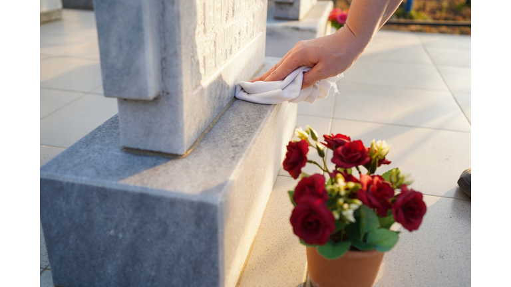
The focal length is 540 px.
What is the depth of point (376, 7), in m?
0.92
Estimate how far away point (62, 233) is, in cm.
83.6
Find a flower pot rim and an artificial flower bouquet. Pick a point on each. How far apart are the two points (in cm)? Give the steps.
Flower pot rim: pixel (354, 254), depth ≈ 81.3 cm
Artificial flower bouquet: pixel (348, 196), depth ≈ 81.8 cm
Offset in the image plane ≈ 8.6 cm
Depth offset = 81.8 - 81.3 = 0.5 cm
Distance = √(offset in the image plane² + depth offset²) = √(8.6² + 0.5²) = 8.6 cm
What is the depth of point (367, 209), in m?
0.79
